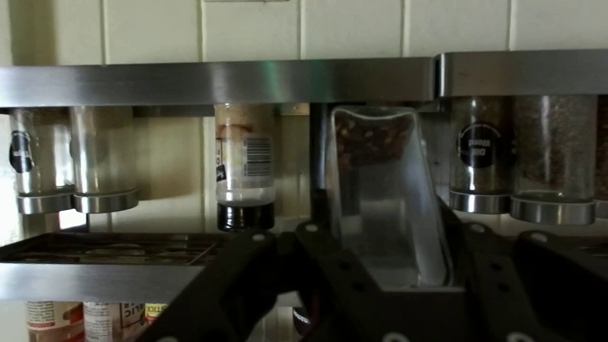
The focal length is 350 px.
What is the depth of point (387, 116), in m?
0.158
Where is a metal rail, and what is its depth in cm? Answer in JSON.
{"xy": [304, 80], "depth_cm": 20.5}
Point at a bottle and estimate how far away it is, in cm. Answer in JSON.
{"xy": [387, 199], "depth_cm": 15.2}
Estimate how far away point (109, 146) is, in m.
0.267
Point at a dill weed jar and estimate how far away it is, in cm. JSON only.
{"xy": [482, 143], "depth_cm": 24.1}
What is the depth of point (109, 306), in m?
0.249
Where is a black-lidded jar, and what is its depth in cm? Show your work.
Pixel: (244, 176)
Opposite edges: (215, 168), (273, 167)
Size in the image = √((273 − 215)² + (168 − 167)²) = 58 px
True size ≈ 4.0 cm
Distance = focal length × true size / size in the image = 350 × 4.0 / 58 = 24.1 cm
